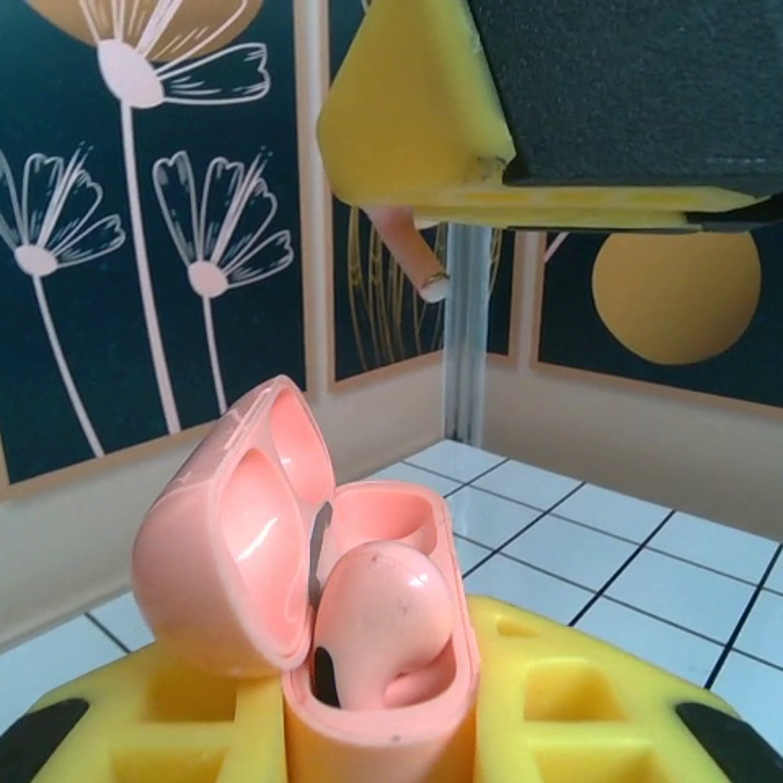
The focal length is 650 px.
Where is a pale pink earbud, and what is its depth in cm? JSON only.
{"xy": [384, 623], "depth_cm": 6.6}
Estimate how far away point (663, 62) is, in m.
0.073
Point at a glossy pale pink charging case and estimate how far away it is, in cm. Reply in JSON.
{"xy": [221, 555], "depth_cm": 5.8}
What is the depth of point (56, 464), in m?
0.511
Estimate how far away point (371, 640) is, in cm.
6.6
